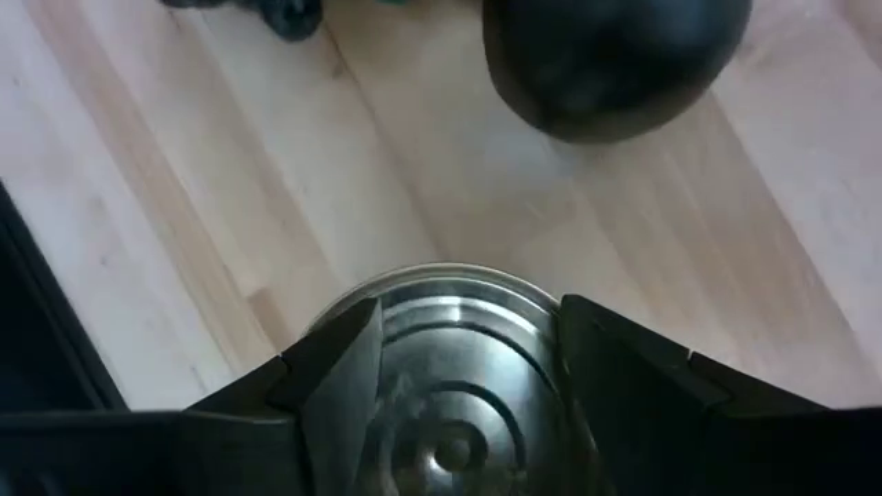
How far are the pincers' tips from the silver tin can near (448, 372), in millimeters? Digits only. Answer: 15
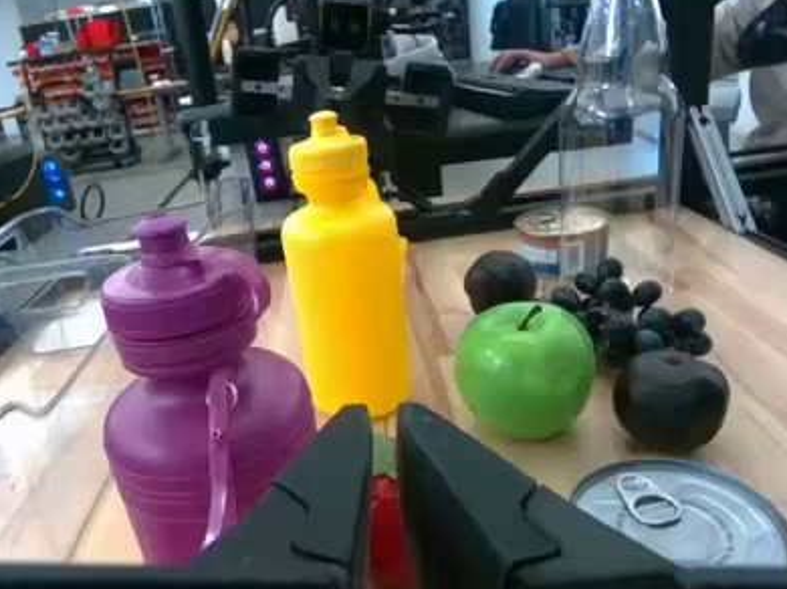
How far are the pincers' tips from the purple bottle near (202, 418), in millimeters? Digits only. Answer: 100
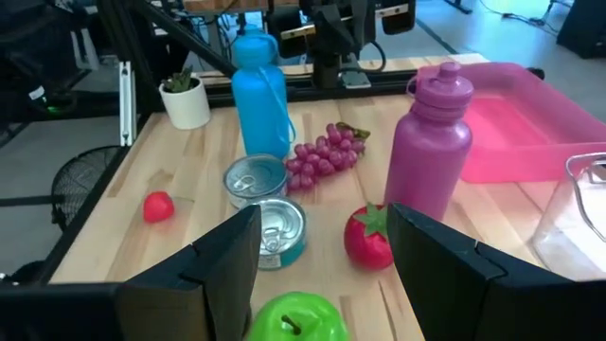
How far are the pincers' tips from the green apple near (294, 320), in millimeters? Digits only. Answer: 154
